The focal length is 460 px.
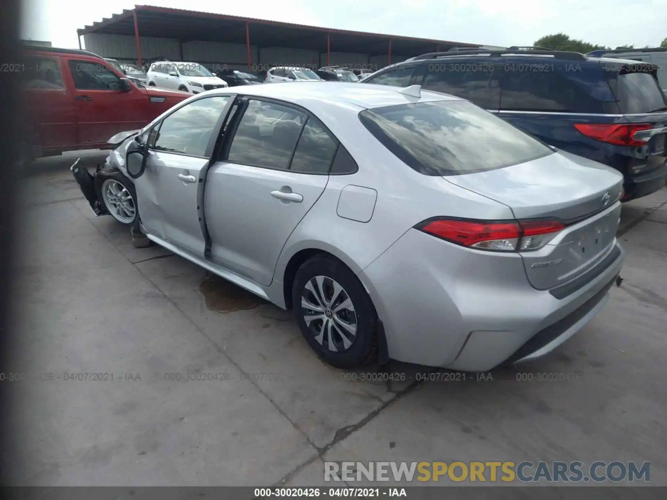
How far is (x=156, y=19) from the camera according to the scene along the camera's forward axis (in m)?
25.7

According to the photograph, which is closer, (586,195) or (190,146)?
(586,195)

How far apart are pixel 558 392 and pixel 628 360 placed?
65 centimetres

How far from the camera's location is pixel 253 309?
3.51m

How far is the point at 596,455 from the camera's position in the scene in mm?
2193

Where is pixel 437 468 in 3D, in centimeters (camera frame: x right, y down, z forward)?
(49, 102, 214)

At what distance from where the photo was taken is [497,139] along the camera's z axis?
2.87 m

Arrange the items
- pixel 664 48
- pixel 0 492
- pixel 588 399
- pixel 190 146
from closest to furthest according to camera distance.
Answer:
1. pixel 0 492
2. pixel 588 399
3. pixel 190 146
4. pixel 664 48

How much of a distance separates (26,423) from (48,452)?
11.5 inches

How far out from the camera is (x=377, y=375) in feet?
9.06

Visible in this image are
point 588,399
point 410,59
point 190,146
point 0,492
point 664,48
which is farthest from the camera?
point 664,48

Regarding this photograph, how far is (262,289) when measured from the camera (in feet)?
10.2

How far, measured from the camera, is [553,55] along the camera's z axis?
500 centimetres

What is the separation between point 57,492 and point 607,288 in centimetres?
299

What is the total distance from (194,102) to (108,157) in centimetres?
164

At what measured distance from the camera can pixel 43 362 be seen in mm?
2832

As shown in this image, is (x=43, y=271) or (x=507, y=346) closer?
(x=507, y=346)

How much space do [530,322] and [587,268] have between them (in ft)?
1.89

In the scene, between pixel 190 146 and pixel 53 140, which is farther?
pixel 53 140

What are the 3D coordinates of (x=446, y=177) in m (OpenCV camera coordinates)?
(0.56, -0.36, 2.29)

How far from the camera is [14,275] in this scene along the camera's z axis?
11.2ft

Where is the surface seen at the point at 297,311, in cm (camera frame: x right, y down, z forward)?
(-23, 39, 289)

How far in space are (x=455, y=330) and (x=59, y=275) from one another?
347cm
